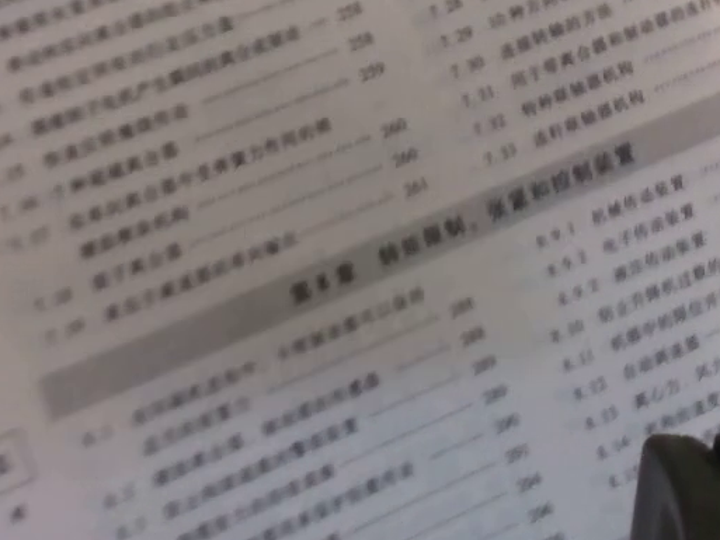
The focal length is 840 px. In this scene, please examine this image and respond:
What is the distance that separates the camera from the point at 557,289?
0.177 m

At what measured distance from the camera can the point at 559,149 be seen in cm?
17.9

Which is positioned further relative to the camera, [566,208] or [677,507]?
[566,208]

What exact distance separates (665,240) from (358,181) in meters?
0.067

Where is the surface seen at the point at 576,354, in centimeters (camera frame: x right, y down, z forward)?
(4.5, 1.8, 17.6)

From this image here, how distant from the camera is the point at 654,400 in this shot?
17.9 cm

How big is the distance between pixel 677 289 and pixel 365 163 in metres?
0.072

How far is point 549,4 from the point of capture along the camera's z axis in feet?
0.596

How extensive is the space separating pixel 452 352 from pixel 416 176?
0.037 metres

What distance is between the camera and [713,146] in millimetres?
185

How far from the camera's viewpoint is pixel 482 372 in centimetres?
17.3

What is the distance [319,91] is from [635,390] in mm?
91

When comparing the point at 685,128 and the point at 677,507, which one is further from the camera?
the point at 685,128

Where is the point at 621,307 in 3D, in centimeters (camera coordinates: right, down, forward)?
(5.5, 0.8, 17.8)

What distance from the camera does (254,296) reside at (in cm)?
16.8

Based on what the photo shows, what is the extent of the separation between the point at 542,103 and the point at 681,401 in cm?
7.1

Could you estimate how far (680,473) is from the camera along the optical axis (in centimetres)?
9.7

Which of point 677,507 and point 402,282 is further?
point 402,282

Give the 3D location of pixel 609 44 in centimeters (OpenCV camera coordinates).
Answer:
(5.4, -4.9, 18.3)

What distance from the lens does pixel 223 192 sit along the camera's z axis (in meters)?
0.169

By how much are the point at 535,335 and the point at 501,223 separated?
24 millimetres
